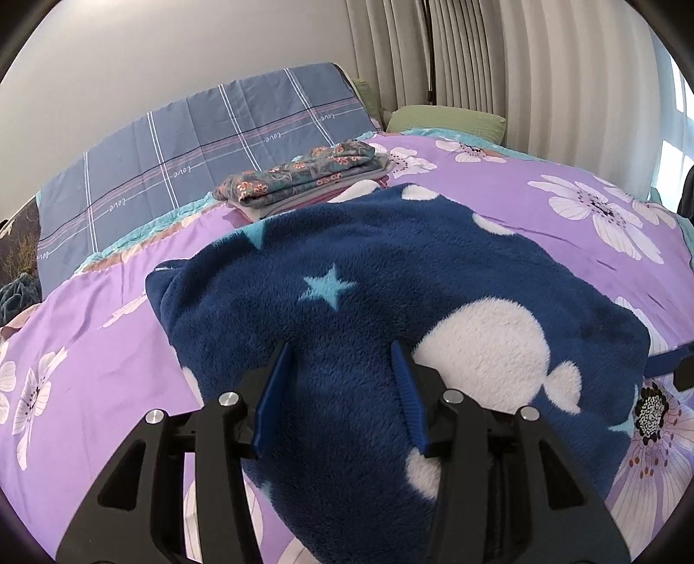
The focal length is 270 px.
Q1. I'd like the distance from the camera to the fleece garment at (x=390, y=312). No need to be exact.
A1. 11 centimeters.

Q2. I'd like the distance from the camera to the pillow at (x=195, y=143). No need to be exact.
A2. 73 centimeters.

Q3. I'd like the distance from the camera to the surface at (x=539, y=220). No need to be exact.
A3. 24 centimeters.

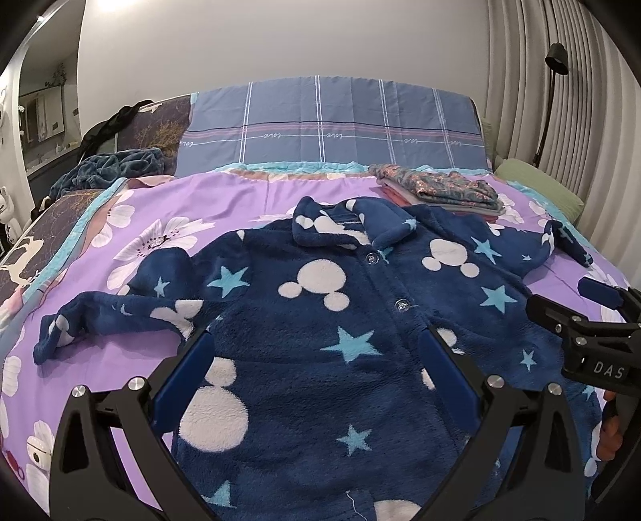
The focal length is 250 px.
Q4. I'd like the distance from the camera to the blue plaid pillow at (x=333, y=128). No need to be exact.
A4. 91 centimeters.

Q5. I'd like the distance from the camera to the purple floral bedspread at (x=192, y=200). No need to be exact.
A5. 57 centimeters.

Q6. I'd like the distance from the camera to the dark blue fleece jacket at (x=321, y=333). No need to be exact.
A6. 23 centimeters.

